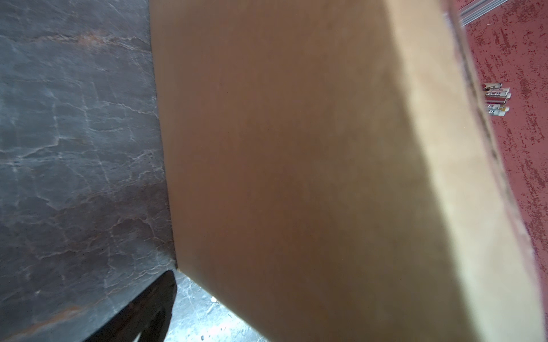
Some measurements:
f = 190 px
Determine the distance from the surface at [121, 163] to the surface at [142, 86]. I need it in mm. about 61 mm
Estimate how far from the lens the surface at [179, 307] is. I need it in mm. about 142 mm
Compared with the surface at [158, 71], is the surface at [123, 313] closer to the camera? yes
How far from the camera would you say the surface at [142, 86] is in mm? about 155 mm
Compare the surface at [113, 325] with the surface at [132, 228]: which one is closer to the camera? the surface at [113, 325]
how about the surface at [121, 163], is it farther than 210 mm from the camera no
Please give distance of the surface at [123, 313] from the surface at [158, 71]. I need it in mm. about 153 mm
